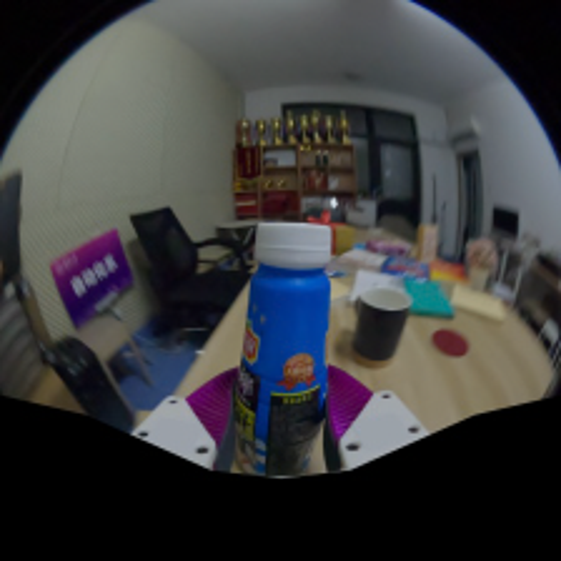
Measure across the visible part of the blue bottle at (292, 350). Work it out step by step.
Physical size: about 3.5 cm
Edges: (244, 343), (323, 356)
Size in the image = sqrt((323 - 244)^2 + (356 - 343)^2) = 80 px
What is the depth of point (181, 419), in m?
0.072
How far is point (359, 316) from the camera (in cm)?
30.6
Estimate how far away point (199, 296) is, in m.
1.171
